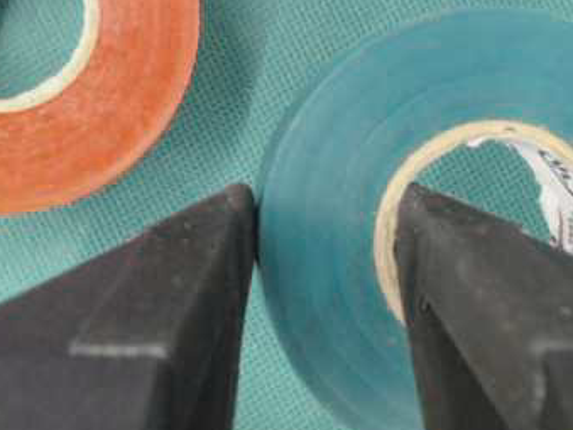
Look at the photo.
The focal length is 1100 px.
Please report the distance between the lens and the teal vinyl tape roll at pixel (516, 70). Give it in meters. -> 0.166 meters
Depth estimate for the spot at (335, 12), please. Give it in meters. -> 0.230 meters
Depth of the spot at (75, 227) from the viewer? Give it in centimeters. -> 22.4 centimeters
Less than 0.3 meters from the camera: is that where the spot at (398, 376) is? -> Yes
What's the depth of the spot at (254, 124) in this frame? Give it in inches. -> 9.0 inches
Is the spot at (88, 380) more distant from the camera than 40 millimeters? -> Yes
